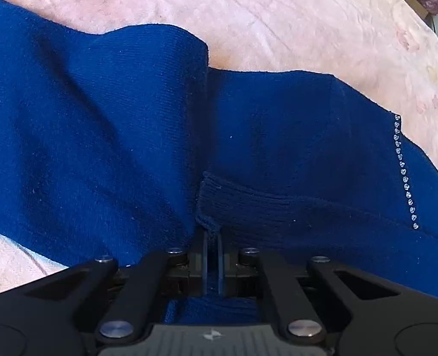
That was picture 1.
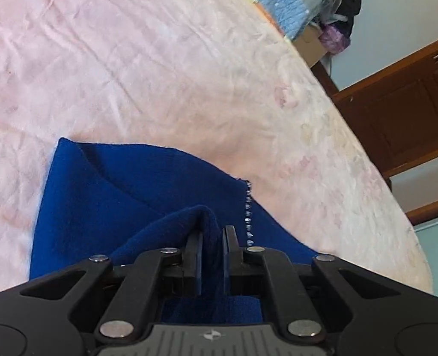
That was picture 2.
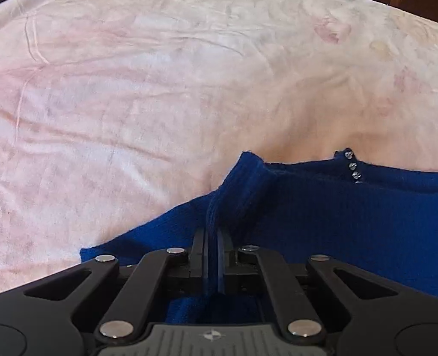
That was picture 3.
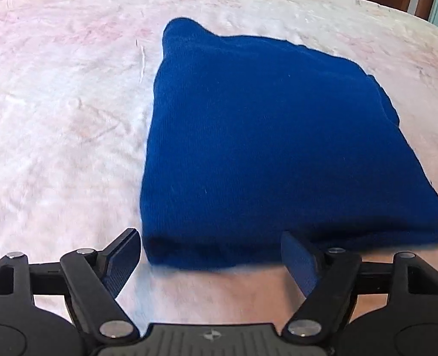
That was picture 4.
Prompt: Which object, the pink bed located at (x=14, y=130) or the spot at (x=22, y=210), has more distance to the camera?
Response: pink bed located at (x=14, y=130)

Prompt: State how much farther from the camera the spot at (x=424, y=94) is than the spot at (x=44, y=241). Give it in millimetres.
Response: 174

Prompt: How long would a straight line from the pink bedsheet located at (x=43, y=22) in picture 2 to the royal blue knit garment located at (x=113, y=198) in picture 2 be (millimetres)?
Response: 140

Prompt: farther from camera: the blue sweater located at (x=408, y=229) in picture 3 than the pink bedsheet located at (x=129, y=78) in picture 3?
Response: No.

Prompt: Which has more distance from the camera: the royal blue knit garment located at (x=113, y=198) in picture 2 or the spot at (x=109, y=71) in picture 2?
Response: spot at (x=109, y=71) in picture 2

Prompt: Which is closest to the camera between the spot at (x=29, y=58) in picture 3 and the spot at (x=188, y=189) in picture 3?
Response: spot at (x=188, y=189) in picture 3

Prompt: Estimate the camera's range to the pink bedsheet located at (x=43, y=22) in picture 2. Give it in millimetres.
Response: 188

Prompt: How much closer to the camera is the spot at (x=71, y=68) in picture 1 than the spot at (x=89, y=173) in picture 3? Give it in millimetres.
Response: 26

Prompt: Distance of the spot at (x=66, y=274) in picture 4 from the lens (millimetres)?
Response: 83

